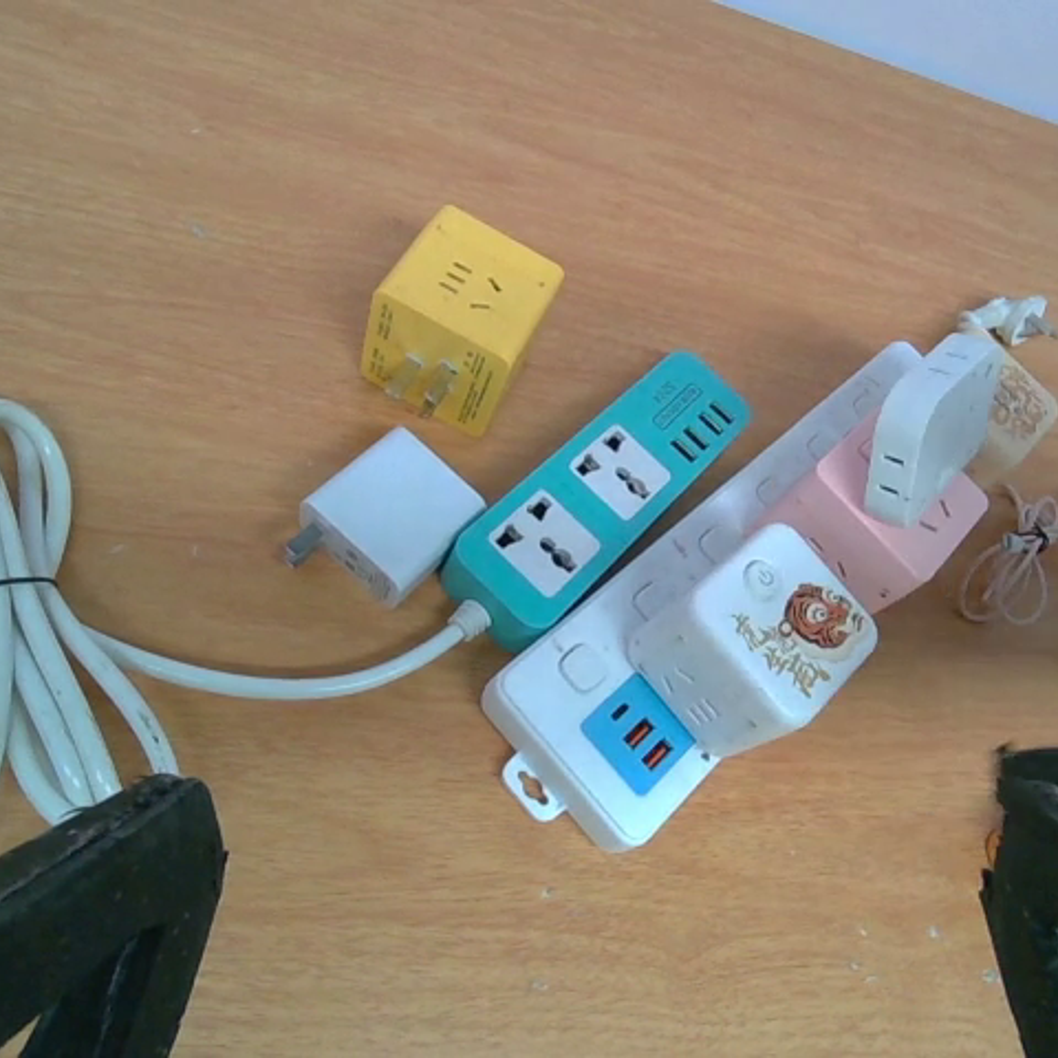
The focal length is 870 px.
Compared with the plug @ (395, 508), is the adapter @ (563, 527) on the right or the left in the picture?
Answer: right
From the yellow cube @ (459, 307) to the plug @ (395, 508): what is the 3D move in camera-relative left/right, up/down and forward/back? Give it in cm.
Answer: left: 2.2, down: 7.7, back: 1.0
Is the width of the yellow cube @ (459, 307) under 2.9 cm? (Y/N)
Answer: N
Is the 2 cm opening of the gripper wide enough for the adapter? (Y/N)
Answer: N
Looking at the frame, which way is the yellow cube @ (459, 307) from the adapter, up or down?
Answer: up
